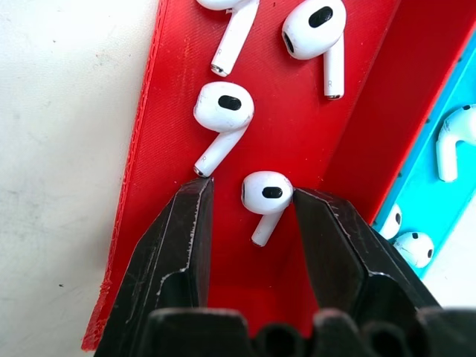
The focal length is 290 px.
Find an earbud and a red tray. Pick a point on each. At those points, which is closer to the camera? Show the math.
Earbud: at (313, 29), depth ≈ 8.1 cm
Red tray: at (344, 146), depth ≈ 10.4 cm
Compare the depths: 8.1 < 10.4
Closer: earbud
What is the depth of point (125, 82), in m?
0.090
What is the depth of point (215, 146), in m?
0.094
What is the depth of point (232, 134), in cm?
9.3
